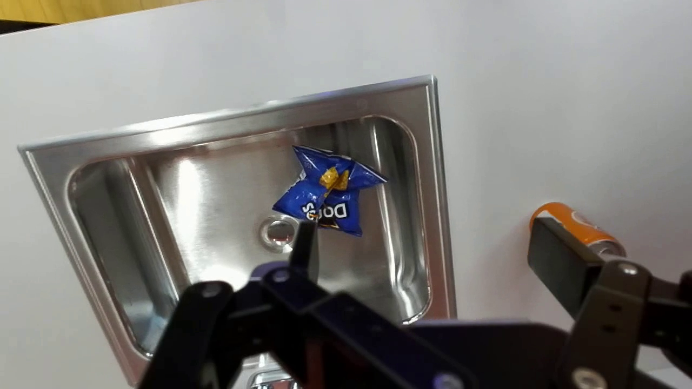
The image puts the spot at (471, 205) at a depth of 52 centimetres.
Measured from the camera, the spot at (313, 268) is 15 centimetres away.
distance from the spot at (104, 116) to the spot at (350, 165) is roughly 29 centimetres
